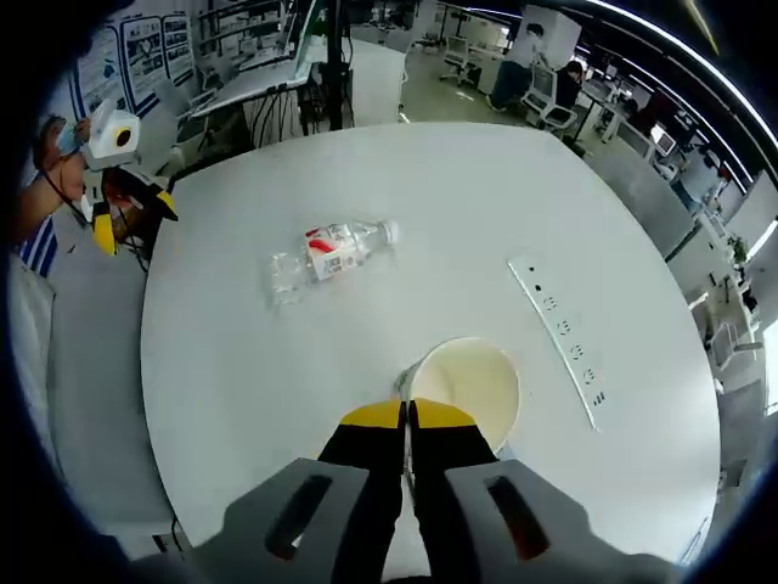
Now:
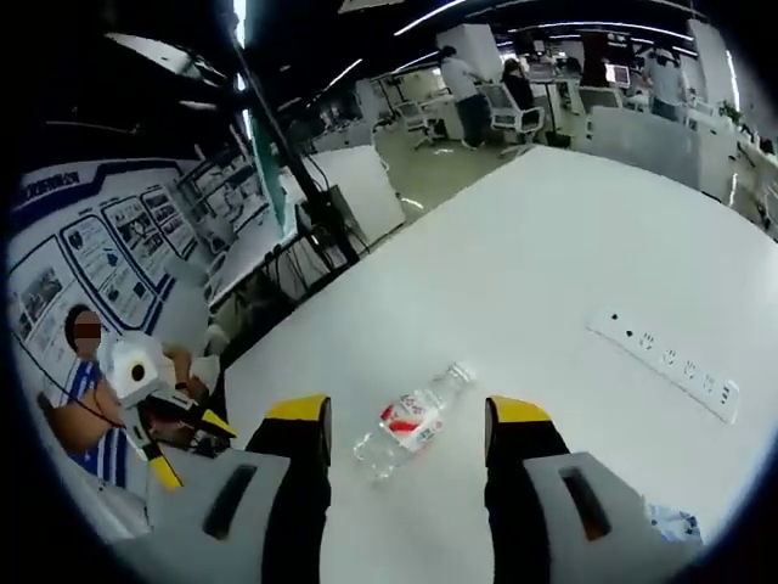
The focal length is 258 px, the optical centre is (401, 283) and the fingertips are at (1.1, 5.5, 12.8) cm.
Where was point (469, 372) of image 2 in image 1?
[394, 233]
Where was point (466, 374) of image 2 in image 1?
[391, 234]
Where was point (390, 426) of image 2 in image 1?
[310, 243]
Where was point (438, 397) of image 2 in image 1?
[359, 239]
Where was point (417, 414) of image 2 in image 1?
[337, 241]
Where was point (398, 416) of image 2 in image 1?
[320, 237]
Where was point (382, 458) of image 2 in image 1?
[288, 274]
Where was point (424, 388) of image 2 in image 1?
[352, 228]
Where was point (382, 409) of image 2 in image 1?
[309, 229]
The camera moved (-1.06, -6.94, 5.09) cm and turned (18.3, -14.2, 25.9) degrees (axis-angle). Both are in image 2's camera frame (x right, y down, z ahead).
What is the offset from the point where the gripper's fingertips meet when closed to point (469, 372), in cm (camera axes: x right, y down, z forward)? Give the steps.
Same point in image 1: (394, 233)
Lens distortion: too large to triangulate
Estimated depth: about 26.5 cm
Right of the camera: about 7.5 cm
Down from the camera: about 9.7 cm
Offset = (right, down, depth) - fingertips = (7.5, 9.7, 26.5) - (1.1, 5.5, 12.8) = (6.4, 4.2, 13.7) cm
Between the fingers? no
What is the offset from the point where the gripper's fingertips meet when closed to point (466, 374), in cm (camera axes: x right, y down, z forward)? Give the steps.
Same point in image 1: (391, 234)
Lens distortion: too large to triangulate
Estimated depth: about 26.3 cm
Right of the camera: about 7.1 cm
Down from the camera: about 9.9 cm
Offset = (right, down, depth) - fingertips = (7.1, 9.9, 26.3) - (1.1, 5.5, 12.8) = (6.0, 4.4, 13.5) cm
Between the fingers? no
